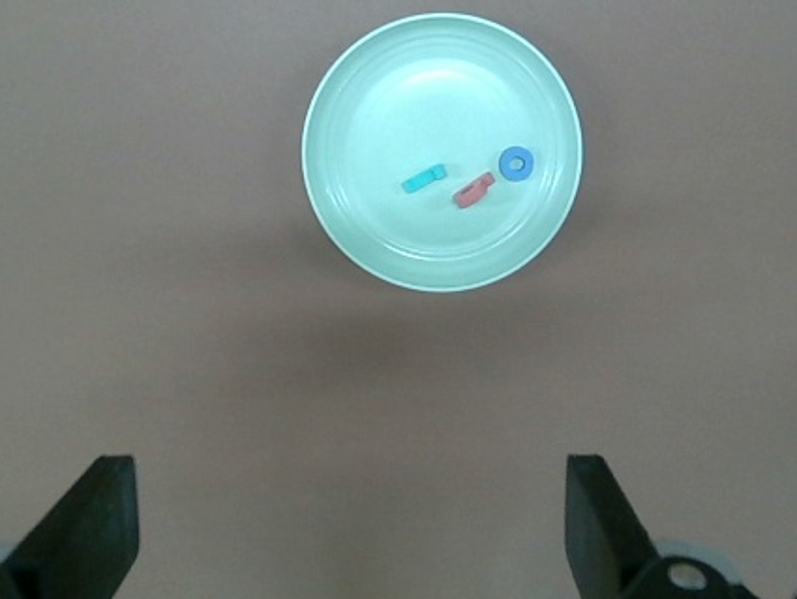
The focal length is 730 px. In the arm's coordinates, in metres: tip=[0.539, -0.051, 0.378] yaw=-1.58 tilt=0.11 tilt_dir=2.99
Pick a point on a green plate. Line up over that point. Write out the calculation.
Green plate: at (441, 89)
Going straight down, the gripper lands at: (393, 178)
Error right in the image ~ 0.036 m
Error up in the image ~ 0.063 m
Image right, in the arm's axes = (cos(yaw), sin(yaw)) = (cos(-1.58), sin(-1.58)) = (-0.009, -1.000)
Image up, in the arm's axes = (-sin(yaw), cos(yaw)) = (1.000, -0.009)
Move = error right * image right + error up * image up = 0.036 * (-0.009, -1.000) + 0.063 * (1.000, -0.009) = (0.063, -0.037) m
New position = tip + move = (0.539, -0.051) + (0.063, -0.037) = (0.602, -0.088) m
Length of the move = sqrt(0.063**2 + (-0.037)**2) = 0.073 m
Lined up to begin with (within 0.02 m)? 0.073 >= 0.02, so no
